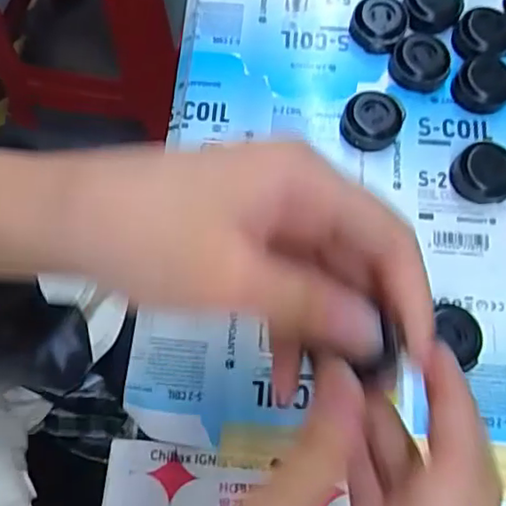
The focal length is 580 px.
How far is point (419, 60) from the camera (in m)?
0.297
